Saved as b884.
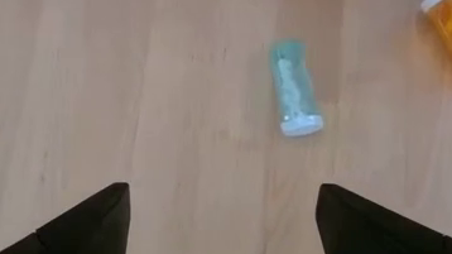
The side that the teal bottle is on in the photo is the right.
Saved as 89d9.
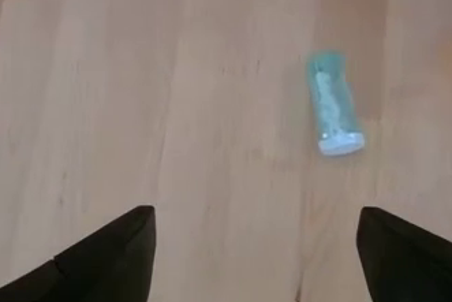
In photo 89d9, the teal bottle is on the right.
